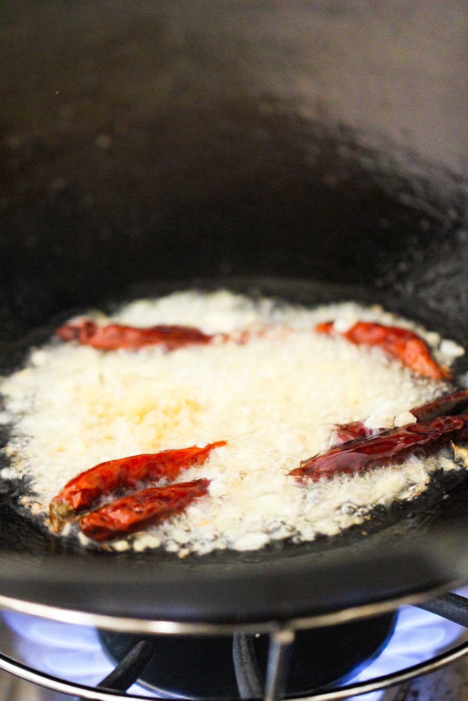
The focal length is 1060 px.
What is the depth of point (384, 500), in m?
0.36
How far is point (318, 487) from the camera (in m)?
0.36
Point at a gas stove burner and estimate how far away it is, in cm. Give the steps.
Location: (250, 658)
Edge pixels: (113, 660), (383, 647)
Size in pixels = √((383 - 113)² + (660 - 647)²) = 270 px
True size ≈ 9.1 cm
Distance = focal length × true size / size in pixels = 1060 × 9.1 / 270 = 35.7 cm
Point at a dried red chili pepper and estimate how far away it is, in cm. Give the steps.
Location: (122, 477)
Edge pixels: (49, 507), (224, 441)
Size in pixels = √((224 - 49)² + (507 - 441)²) = 187 px
True size ≈ 6.3 cm
Distance = focal length × true size / size in pixels = 1060 × 6.3 / 187 = 35.7 cm
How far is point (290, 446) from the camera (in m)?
0.38
